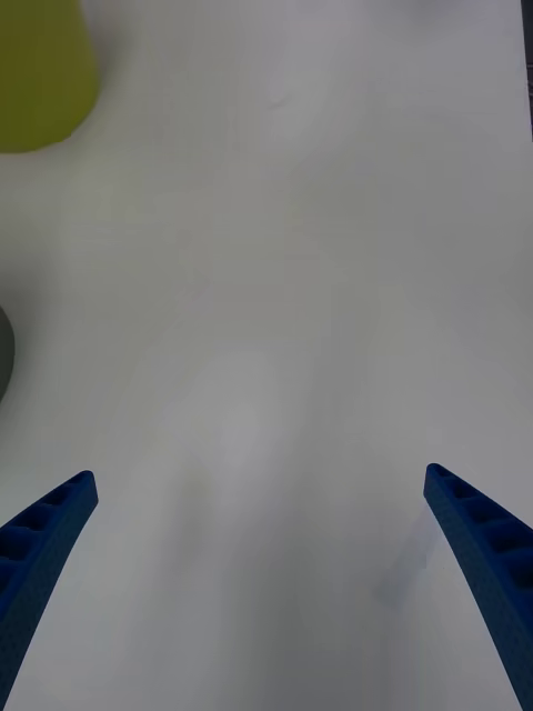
The distance separating the surface at (491, 334) and the surface at (265, 641) is roughly 28.2 cm.
The distance separating the surface at (284, 164) and the surface at (258, 282) is roughly 12.4 cm.
The distance separating the surface at (201, 402) and the surface at (294, 118) is roughly 29.0 cm.
Between the surface at (67, 374) and the surface at (265, 641), the nearer to the camera turns out to be the surface at (265, 641).
Seen from the camera, the surface at (284, 164) lies at a depth of 40.2 cm.
In the depth comparison of the surface at (201, 402) and the surface at (294, 118), the closer one is the surface at (201, 402).
The camera depth at the surface at (491, 334) is 35.0 cm.
The distance between the camera and the surface at (258, 282) comes out to 36.5 cm.
